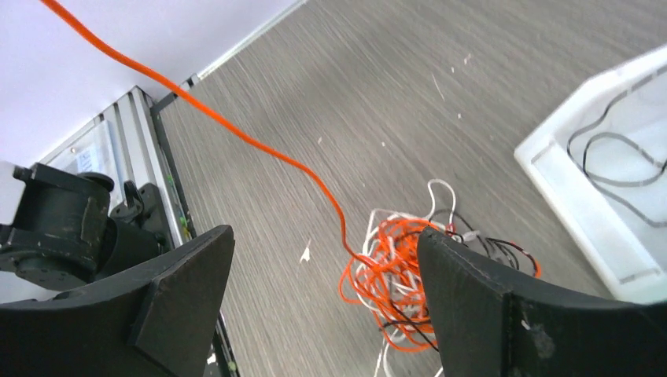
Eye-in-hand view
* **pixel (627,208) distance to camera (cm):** 22.9
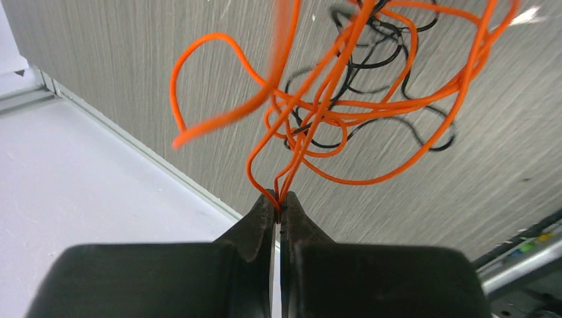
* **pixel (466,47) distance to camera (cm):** 17.5
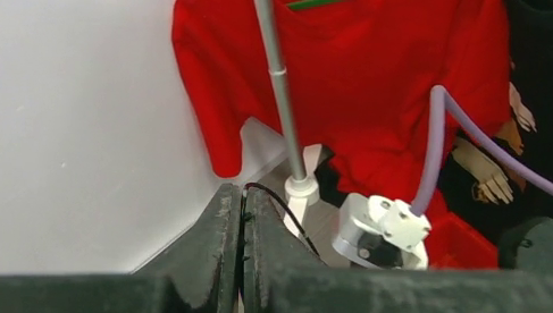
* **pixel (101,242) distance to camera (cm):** 72.7
